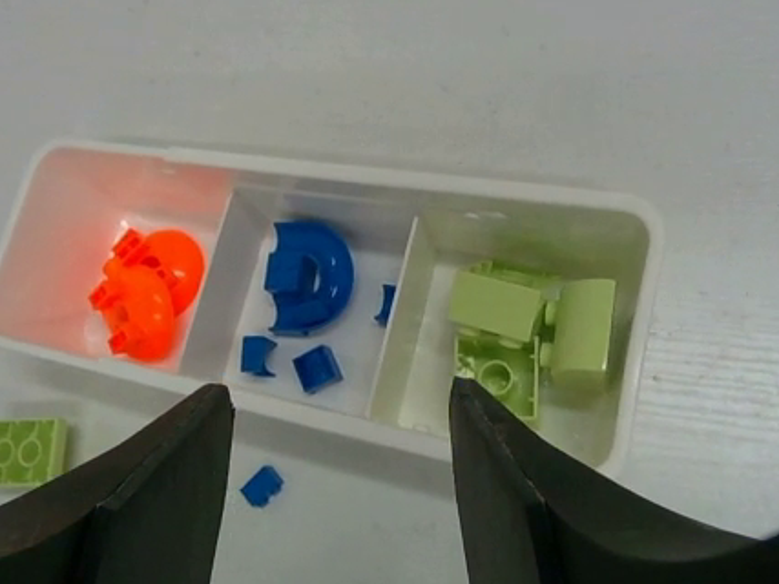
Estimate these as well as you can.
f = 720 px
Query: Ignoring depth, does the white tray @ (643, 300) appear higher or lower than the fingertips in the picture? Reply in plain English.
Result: In the picture, the white tray @ (643, 300) appears higher than the fingertips.
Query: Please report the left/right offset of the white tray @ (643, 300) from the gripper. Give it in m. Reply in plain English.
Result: The lateral shift required before the jaws line up with the white tray @ (643, 300) is 0.093 meters right.
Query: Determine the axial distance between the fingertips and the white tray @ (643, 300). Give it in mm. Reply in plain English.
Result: In the pointing direction, the distance still to close between the jaws and the white tray @ (643, 300) is 64 millimeters.
